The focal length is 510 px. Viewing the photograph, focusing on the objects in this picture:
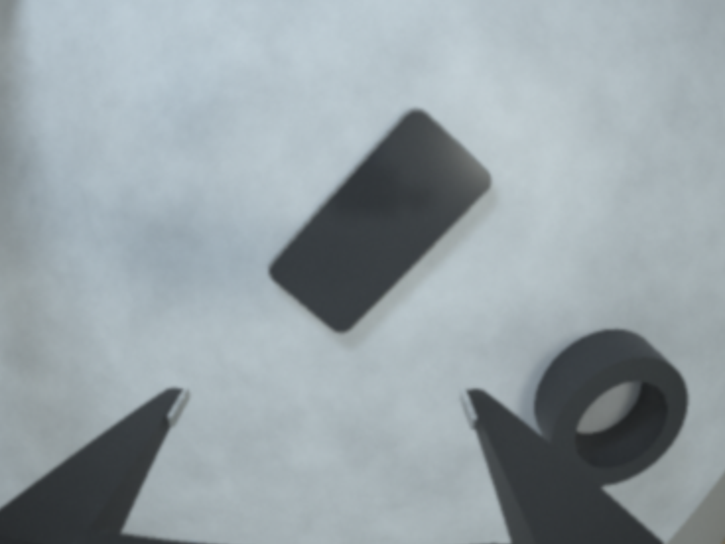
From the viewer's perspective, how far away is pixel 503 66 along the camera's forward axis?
0.974 feet

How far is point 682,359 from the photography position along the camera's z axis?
356mm

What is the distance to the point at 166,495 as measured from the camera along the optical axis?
41.3 centimetres

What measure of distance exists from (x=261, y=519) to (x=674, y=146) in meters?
0.457

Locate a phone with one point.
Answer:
(379, 221)

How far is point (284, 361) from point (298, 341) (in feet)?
0.065

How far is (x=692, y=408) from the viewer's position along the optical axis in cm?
37.1

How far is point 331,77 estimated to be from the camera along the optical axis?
0.994 ft

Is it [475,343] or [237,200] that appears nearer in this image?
[237,200]

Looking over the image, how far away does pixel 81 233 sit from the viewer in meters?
0.338

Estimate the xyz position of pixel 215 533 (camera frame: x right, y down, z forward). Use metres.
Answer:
(-0.138, 0.250, 0.425)

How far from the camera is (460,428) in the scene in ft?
1.240

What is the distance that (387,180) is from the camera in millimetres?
314

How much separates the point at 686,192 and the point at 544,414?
194 millimetres

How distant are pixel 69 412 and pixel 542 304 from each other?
0.407m

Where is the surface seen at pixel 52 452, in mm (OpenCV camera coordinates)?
(-301, 176, 406)
